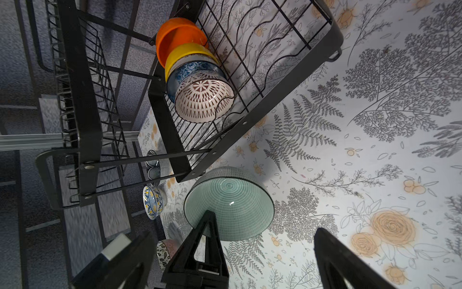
Lateral shift needed to align the end effector with the pale green gridded bowl located at column 228, row 192 (cm)? Left 0.8 centimetres.
Which is closest to the pincers, the dish rack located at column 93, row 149 or the blue-and-white floral bowl located at column 193, row 66? The dish rack.
Suppose you drive the end effector forward by 7 centimetres. Would you still come up short of the pale green gridded bowl located at column 228, row 192? Answer yes or no. Yes.
